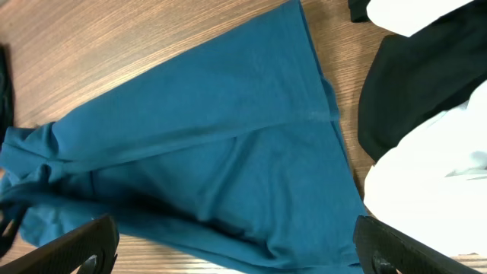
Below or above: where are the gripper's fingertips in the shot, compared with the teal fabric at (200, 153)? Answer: below
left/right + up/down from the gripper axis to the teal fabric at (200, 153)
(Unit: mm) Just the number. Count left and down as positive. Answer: (61, 101)
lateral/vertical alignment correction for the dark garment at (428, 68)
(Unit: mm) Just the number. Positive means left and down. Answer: (-167, -35)
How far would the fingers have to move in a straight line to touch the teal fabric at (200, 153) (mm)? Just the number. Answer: 272
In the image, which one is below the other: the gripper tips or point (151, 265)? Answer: point (151, 265)
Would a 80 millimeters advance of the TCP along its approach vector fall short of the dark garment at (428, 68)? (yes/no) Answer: yes
